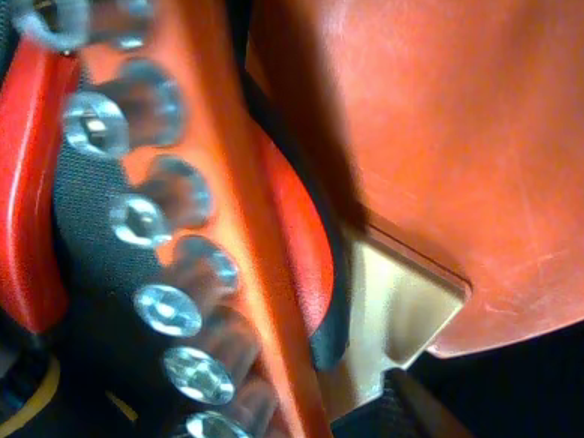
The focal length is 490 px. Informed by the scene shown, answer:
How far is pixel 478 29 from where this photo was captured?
7.5cm

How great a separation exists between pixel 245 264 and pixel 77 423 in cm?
7.5

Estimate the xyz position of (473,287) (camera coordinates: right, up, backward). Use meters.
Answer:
(0.035, -0.013, -0.094)

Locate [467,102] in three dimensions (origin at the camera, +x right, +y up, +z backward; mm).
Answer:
(29, 19, -80)

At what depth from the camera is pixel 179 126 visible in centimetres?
6.4

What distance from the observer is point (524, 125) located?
79 mm

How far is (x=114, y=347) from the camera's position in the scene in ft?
0.40

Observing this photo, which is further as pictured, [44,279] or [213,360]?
[44,279]

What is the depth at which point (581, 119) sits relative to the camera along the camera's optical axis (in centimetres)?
7.7

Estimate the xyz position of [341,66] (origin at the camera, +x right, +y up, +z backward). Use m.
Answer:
(0.008, 0.026, -0.082)

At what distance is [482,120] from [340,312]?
41 mm

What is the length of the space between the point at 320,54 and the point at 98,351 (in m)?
0.09

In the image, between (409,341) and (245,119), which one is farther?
(409,341)

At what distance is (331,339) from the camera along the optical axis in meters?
0.09

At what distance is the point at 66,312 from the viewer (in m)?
0.11

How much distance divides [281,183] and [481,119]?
3.5 centimetres

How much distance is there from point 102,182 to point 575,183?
88 mm

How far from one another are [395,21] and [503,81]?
0.02m

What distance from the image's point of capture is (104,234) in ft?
0.35

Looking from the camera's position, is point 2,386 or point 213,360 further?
point 2,386

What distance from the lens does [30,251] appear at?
0.327ft
